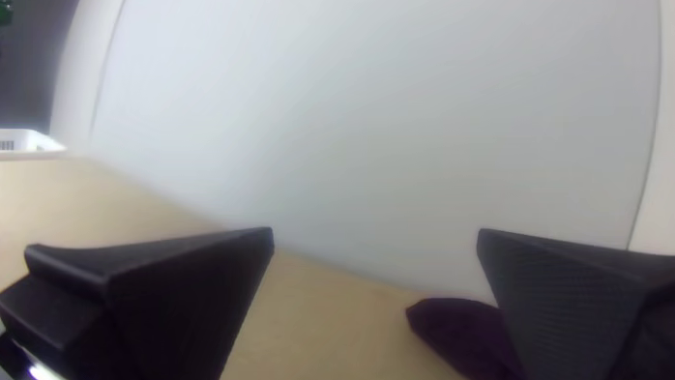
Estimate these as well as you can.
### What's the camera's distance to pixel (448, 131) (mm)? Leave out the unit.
692

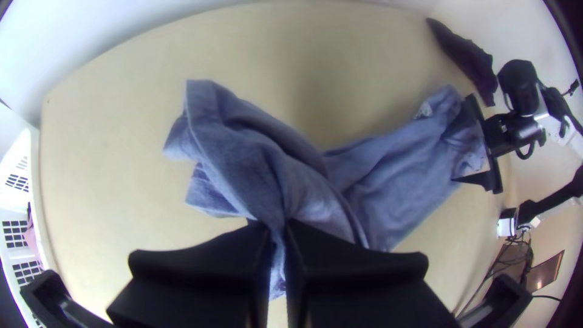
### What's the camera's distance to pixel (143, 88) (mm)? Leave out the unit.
232

